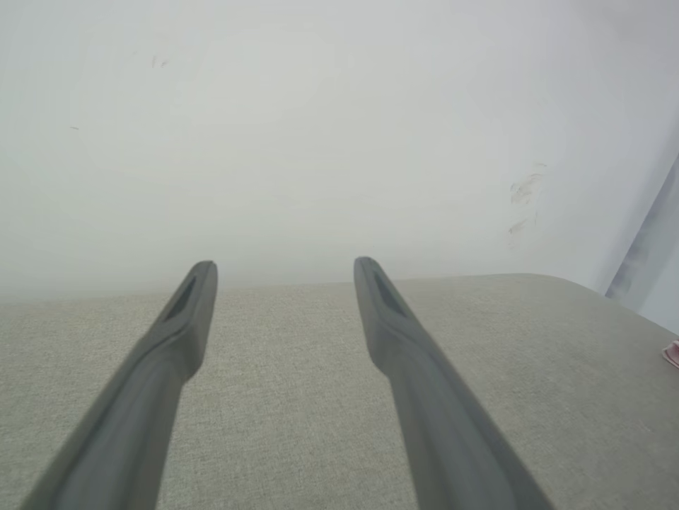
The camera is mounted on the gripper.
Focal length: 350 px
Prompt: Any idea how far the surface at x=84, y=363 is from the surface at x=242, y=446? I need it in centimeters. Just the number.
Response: 15.3

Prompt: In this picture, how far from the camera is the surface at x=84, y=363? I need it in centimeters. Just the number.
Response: 26.4

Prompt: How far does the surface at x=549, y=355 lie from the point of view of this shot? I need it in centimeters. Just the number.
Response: 39.3

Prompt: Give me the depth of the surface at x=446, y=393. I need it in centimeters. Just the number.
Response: 6.6

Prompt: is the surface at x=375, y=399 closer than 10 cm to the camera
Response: no

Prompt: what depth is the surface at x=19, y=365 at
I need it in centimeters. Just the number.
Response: 24.9

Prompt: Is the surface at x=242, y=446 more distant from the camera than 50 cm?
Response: no

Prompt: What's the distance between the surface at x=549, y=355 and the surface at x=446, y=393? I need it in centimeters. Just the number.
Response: 39.4

